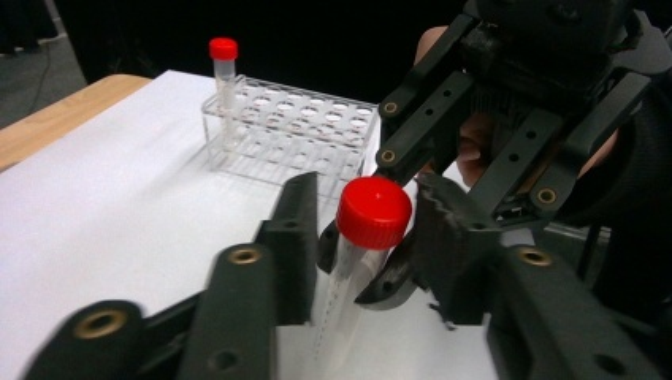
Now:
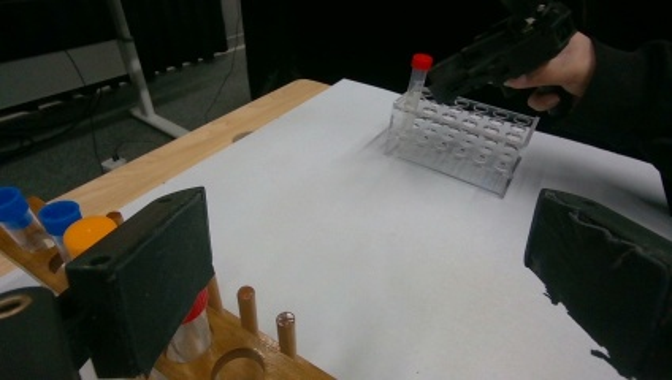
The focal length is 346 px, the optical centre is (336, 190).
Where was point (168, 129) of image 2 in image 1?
out of view
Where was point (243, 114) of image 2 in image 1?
[12, 136]
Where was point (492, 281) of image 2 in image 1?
hidden
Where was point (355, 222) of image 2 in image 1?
[158, 287]
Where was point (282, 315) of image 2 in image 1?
out of view
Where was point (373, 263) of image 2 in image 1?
hidden
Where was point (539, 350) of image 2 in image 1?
out of view
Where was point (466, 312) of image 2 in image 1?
out of view
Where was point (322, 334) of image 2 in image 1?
out of view
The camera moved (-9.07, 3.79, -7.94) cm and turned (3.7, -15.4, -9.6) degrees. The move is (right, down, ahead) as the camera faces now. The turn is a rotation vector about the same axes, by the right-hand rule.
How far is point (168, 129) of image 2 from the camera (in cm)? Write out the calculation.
Match in image 1: out of view, so can't triangulate
Depth ≈ 161.7 cm
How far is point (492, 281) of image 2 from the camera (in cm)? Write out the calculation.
Match in image 1: hidden, so can't triangulate
Depth ≈ 30.2 cm
